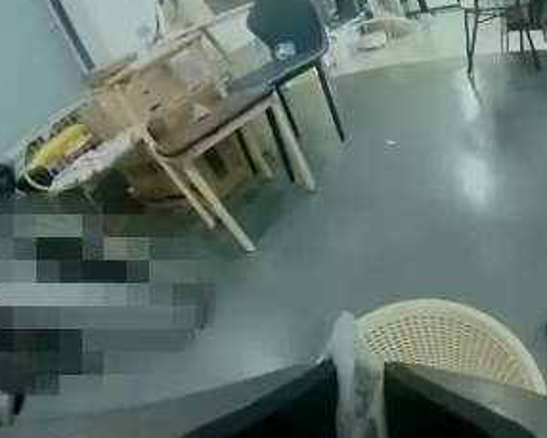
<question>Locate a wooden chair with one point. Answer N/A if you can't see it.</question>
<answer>(192,138)</answer>
